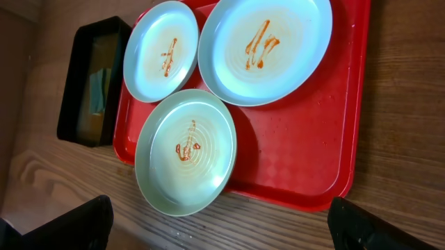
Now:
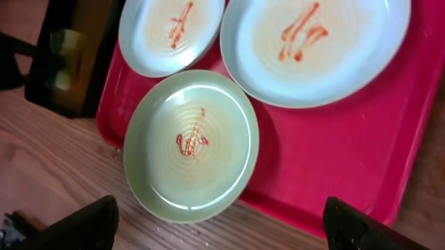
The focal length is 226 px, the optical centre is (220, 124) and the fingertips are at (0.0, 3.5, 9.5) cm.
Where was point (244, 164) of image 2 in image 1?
[230, 159]
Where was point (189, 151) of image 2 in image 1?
[186, 157]
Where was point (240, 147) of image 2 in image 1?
[226, 146]
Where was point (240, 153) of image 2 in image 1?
[226, 151]
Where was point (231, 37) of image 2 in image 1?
[207, 60]
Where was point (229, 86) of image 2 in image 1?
[211, 98]
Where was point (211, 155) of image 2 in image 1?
[203, 157]
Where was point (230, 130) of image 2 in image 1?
[216, 134]
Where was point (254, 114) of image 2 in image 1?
[231, 117]
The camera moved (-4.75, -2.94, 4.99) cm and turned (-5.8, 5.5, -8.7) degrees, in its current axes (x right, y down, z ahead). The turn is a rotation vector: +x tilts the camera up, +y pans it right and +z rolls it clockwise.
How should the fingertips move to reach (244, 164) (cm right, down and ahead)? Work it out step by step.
In image 1: (230, 159)
Lens distortion: small
With the camera's turn undone = (230, 159) rotated by (5.8, -5.5, 8.7) degrees = (205, 135)
Shift in x = 205 - 244 = -39 px
Pixels from centre = 205 - 220 = -15 px
Depth = (focal length · move right - pixels from centre · move ahead) / shift = (226 · (-4.75) - (-15) · 4.99) / (-39) = (-1073.5 - (-74.85)) / (-39) = -998.65 / (-39) = 25.6 cm
Right of the camera = (x - centre x) · depth / focal length = (244 - 220) · 25.6 / 226 = 2.7 cm
Down from the camera = (y - centre y) · depth / focal length = (164 - 124) · 25.6 / 226 = 4.5 cm
From the fingertips = (right, down, depth) - fingertips = (2.7, 4.5, 25.6) - (0.0, 3.5, 9.5) = (2.7, 1.0, 16.1) cm
Is that point where the fingertips would close? no
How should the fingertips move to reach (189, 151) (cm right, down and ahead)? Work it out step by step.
In image 1: (186, 157)
Lens distortion: small
With the camera's turn undone = (186, 157) rotated by (5.8, -5.5, 8.7) degrees = (161, 127)
Shift in x = 161 - 189 = -28 px
Pixels from centre = 161 - 220 = -59 px
Depth = (focal length · move right - pixels from centre · move ahead) / shift = (226 · (-4.75) - (-59) · 4.99) / (-28) = (-1073.5 - (-294.41)) / (-28) = -779.09 / (-28) = 27.8 cm
Right of the camera = (x - centre x) · depth / focal length = (189 - 220) · 27.8 / 226 = -3.8 cm
Down from the camera = (y - centre y) · depth / focal length = (151 - 124) · 27.8 / 226 = 3.3 cm
From the fingertips = (right, down, depth) - fingertips = (-3.8, 3.3, 27.8) - (0.0, 3.5, 9.5) = (-3.8, -0.2, 18.3) cm
Is that point where the fingertips would close? no
